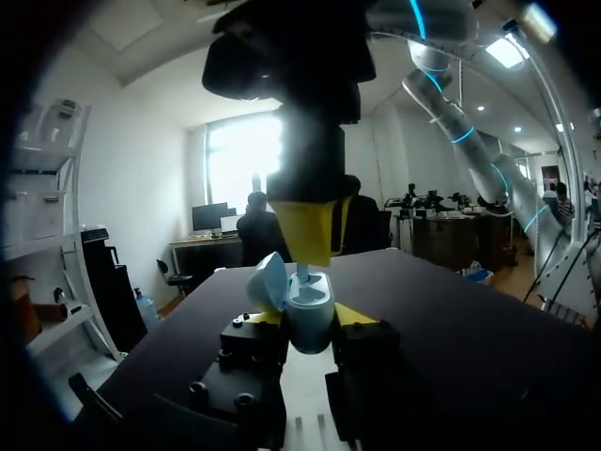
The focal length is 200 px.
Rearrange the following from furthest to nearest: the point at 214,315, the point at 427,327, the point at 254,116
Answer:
1. the point at 254,116
2. the point at 214,315
3. the point at 427,327

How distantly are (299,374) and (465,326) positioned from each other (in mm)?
239

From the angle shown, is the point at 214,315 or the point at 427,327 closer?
the point at 427,327

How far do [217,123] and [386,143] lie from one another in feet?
8.73

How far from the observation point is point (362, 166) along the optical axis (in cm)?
280.4

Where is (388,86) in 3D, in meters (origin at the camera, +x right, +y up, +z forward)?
(1.089, 1.974, 2.041)

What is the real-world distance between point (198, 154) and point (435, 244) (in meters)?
3.32

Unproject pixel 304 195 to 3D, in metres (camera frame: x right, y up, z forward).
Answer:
(-0.002, 0.013, 0.074)

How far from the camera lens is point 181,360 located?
19.0cm

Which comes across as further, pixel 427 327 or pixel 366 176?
pixel 366 176

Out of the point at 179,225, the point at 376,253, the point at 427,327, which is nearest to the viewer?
the point at 427,327

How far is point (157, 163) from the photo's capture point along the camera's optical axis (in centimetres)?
178.5

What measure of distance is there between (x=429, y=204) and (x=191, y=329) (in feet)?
6.92

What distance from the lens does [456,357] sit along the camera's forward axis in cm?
14.6

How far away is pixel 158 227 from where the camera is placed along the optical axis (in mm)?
1821

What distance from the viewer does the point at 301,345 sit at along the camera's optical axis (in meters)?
0.10

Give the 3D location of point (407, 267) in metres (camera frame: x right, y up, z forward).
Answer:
(0.268, -0.103, 0.490)

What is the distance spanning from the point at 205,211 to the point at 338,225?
2.66m

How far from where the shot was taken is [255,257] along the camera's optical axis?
1592 mm

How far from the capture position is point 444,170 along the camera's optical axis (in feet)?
8.26

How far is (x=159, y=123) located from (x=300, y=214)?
2843mm

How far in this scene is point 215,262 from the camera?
2.39m

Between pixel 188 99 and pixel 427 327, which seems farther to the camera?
pixel 188 99
